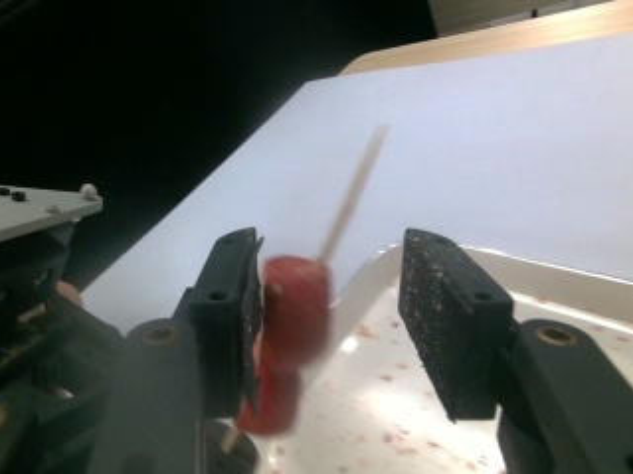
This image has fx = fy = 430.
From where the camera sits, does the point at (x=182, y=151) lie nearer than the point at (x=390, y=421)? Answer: no
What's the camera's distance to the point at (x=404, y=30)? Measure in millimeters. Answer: ~1229 mm
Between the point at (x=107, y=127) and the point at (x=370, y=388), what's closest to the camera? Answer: the point at (x=370, y=388)
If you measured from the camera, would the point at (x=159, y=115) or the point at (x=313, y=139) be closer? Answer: the point at (x=313, y=139)
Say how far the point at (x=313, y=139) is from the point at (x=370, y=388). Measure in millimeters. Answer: ~298 mm
